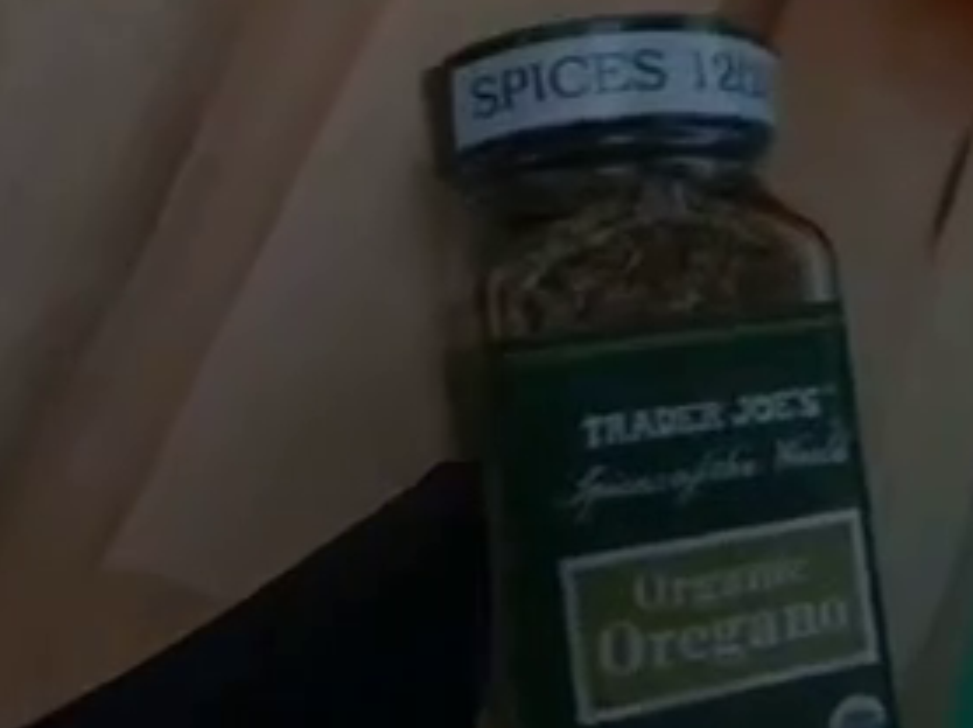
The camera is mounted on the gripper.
I'm about to grab the lid seen at (645, 82). How wide is it in millimetres? Number only.
=> 14
Next: overall length of the lid seen at (645, 82). Use millimetres. Number only.
=> 39
